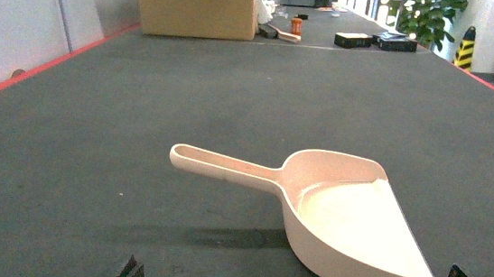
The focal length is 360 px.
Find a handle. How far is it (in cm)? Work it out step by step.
Location: (189, 158)
Endpoints: (169, 153), (276, 181)
Apparent span = √((276 - 169)² + (181 - 153)²) = 111 px
Physical span ≈ 11.9 cm
Distance from the camera = focal length × physical span / apparent span = 360 × 11.9 / 111 = 38.6 cm
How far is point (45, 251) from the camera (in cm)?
37.2
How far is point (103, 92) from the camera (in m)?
0.858
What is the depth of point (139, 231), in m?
0.409
